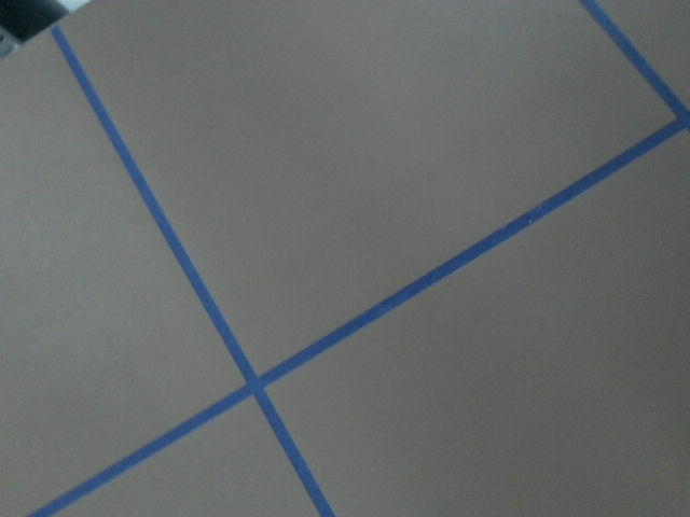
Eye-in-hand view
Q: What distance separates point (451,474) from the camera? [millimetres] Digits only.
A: 371
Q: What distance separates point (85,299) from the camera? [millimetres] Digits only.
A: 428
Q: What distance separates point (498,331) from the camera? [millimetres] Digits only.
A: 381
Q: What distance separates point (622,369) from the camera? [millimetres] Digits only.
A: 363
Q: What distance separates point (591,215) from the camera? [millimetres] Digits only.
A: 384
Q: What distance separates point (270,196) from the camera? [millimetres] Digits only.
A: 420
